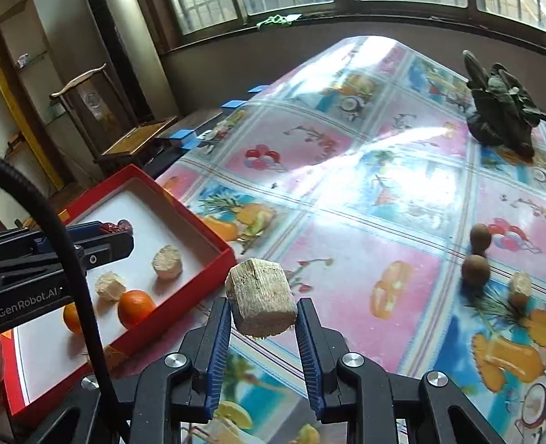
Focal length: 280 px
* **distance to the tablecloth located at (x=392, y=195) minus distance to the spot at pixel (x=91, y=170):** -146.4 cm.
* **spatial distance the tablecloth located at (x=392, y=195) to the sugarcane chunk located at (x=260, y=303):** 21.5 cm.
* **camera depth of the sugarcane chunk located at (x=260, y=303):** 10.8 cm.
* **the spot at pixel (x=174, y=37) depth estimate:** 166.6 cm.
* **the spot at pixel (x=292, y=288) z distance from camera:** 21.9 cm.
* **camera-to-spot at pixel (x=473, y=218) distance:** 22.3 cm.
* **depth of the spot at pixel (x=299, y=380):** 16.3 cm.
